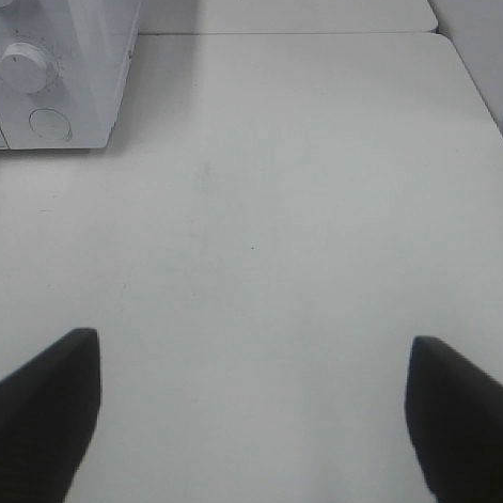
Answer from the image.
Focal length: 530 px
Must the round button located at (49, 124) go left or right to be in the horizontal centre of the picture? Answer in JSON.
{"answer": "right"}

is the robot hand on the right or left of the microwave located at (22, 71) in this shot? Answer in JSON.
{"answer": "right"}

